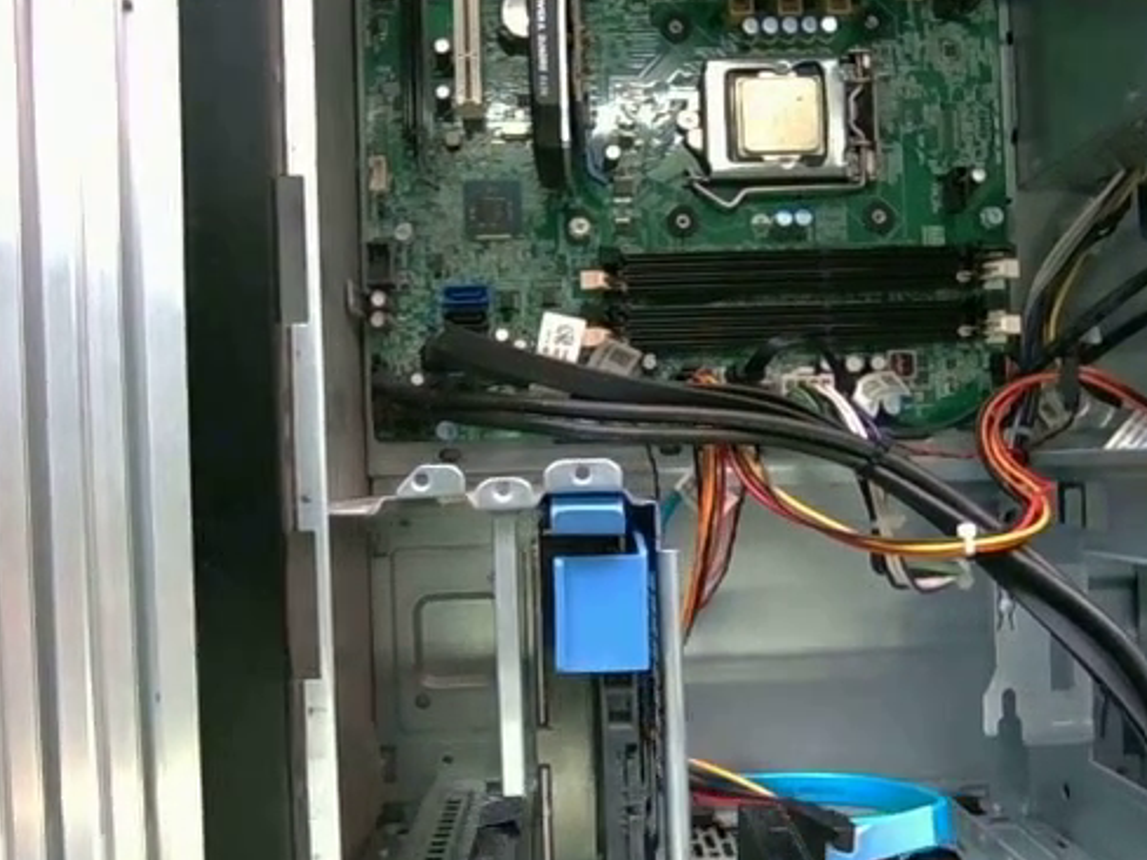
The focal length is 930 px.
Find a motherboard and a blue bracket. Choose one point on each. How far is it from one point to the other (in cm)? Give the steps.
Motherboard: pixel (682, 130), depth ~ 35.2 cm
Blue bracket: pixel (605, 605), depth ~ 21.0 cm
Difference across the image ~ 16.3 cm
Depth difference = 35.2 - 21.0 = 14.2 cm
Total distance = sqrt(difference across the image**2 + depth difference**2) = sqrt(16.3**2 + 14.2**2) = 21.6 cm
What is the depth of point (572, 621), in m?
0.21
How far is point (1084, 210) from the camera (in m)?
0.36
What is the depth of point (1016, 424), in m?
0.34
